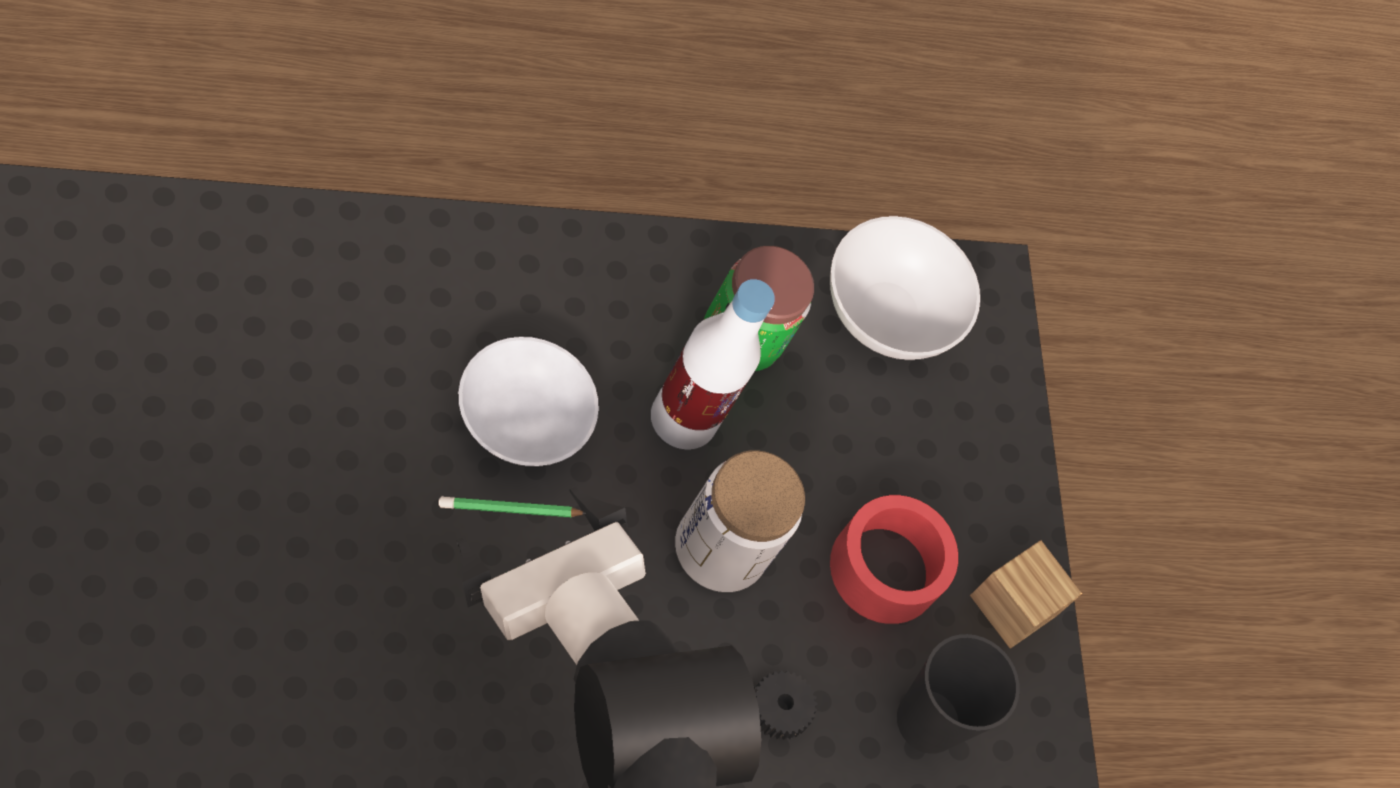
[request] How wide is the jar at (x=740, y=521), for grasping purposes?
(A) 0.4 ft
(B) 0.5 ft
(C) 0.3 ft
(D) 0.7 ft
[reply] (C) 0.3 ft
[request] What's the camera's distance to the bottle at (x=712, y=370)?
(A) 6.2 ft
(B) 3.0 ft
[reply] (A) 6.2 ft
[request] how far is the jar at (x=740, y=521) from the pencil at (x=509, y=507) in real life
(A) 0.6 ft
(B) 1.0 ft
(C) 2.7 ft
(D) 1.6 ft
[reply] (A) 0.6 ft
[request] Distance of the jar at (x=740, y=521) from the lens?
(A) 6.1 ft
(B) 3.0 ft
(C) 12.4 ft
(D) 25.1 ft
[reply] (A) 6.1 ft
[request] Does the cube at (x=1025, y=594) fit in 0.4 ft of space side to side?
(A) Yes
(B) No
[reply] (A) Yes
